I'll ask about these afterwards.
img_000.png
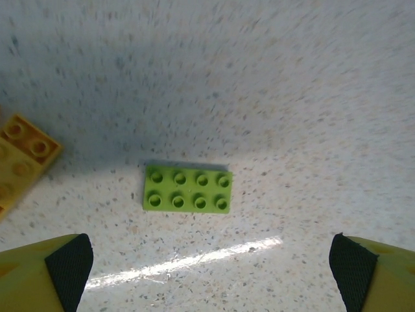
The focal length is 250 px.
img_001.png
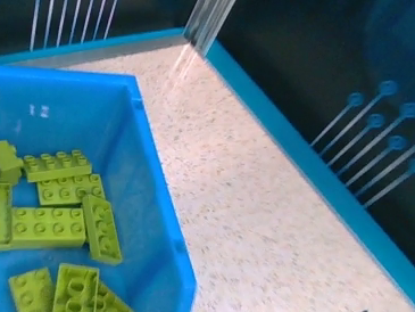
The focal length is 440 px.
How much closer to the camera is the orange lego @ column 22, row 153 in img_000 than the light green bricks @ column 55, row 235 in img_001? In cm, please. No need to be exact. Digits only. 24
